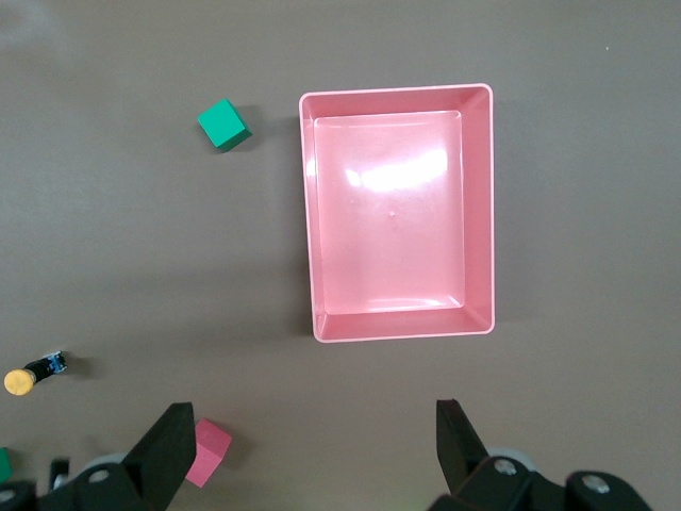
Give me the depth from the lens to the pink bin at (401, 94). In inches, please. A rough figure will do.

Approx. 21in.

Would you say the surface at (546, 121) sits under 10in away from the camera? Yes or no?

No.

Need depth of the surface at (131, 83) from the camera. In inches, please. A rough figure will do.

Approx. 24in.

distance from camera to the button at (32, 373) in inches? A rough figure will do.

Approx. 23in.

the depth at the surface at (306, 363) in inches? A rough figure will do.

Approx. 26in.

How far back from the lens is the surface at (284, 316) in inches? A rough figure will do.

Approx. 26in.

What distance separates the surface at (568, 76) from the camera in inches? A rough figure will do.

Approx. 23in.

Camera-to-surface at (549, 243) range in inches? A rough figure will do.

Approx. 25in.

